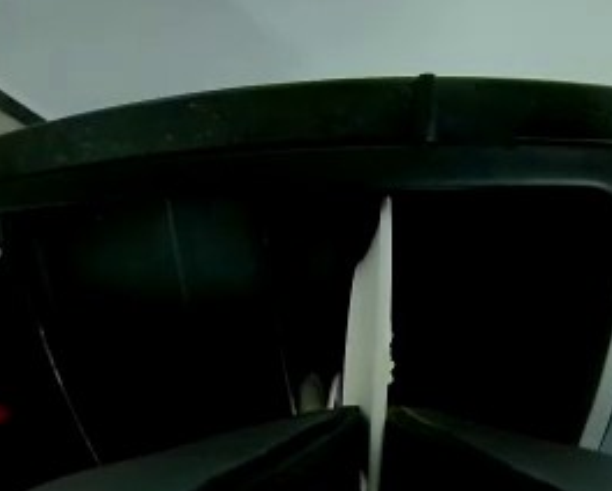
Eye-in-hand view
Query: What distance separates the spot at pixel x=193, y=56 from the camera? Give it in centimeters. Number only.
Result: 44.4
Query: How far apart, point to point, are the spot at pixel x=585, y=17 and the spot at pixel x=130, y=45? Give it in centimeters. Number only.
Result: 64.4
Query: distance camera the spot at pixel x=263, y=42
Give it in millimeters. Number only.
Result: 428
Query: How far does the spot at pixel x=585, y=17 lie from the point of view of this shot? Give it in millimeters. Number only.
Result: 341
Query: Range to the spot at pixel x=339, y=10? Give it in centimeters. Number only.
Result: 39.8
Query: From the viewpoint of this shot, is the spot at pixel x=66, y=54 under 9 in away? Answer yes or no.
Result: No
